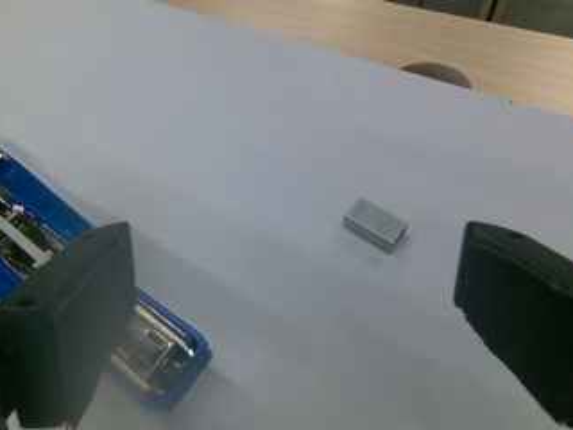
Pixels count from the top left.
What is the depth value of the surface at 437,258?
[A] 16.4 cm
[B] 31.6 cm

A

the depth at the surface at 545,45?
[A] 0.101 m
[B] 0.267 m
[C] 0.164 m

B

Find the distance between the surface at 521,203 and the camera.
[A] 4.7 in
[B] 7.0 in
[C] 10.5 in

B

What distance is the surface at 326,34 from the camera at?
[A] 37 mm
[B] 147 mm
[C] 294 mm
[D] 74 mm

C

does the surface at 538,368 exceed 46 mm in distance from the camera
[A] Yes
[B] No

A

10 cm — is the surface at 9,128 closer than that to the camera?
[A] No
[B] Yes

A

